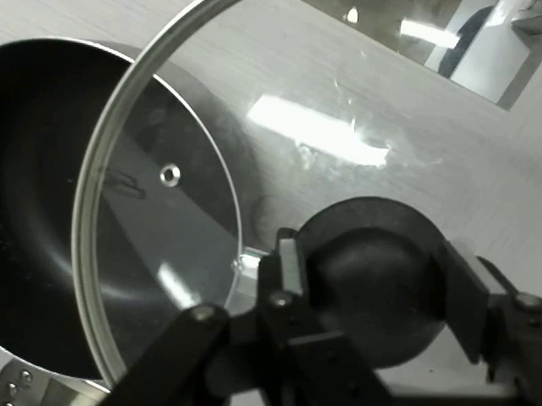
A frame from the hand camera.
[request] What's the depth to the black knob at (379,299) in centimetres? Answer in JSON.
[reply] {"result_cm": 15.3}
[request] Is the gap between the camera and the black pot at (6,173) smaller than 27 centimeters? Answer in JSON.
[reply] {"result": false}
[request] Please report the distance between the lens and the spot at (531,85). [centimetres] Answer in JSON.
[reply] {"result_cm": 36.3}
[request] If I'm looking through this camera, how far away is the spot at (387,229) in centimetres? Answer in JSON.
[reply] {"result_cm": 15.9}
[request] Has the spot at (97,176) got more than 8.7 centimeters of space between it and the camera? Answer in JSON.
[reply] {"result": true}
